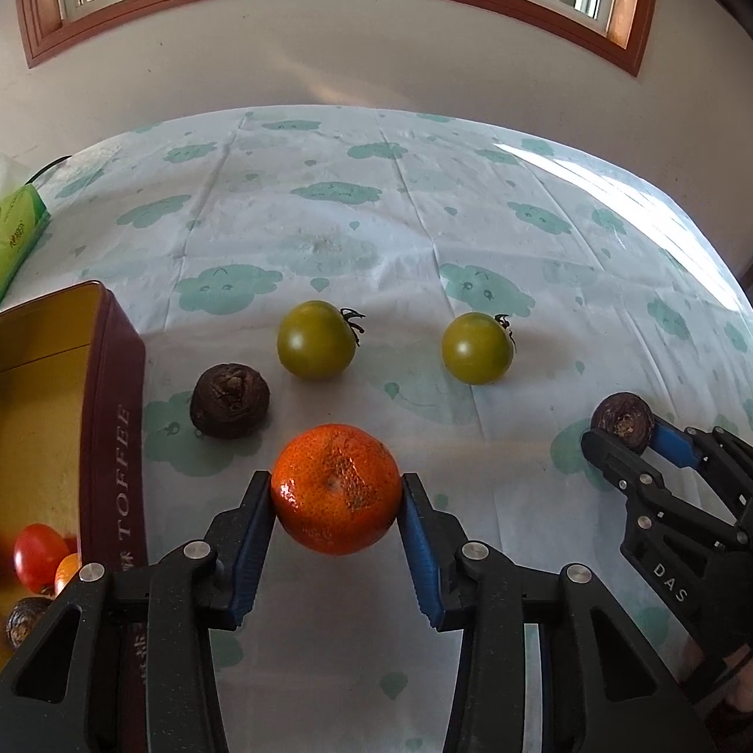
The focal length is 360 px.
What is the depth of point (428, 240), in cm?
23.5
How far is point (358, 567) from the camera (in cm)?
13.7
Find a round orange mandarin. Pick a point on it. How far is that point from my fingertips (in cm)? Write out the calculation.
Where the fingertips would meet: at (334, 481), depth ≈ 13.1 cm
Round orange mandarin: at (336, 496), depth ≈ 9.9 cm
Ahead = object depth - fingertip depth = 9.9 - 13.1 = -3.2 cm
Right of the fingertips ≈ 0.1 cm
Down from the fingertips ≈ -0.4 cm
Total distance = √(ahead² + right² + down²) = √((-3.2)² + 0.1² + (-0.4)²) = 3.2 cm
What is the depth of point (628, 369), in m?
0.190
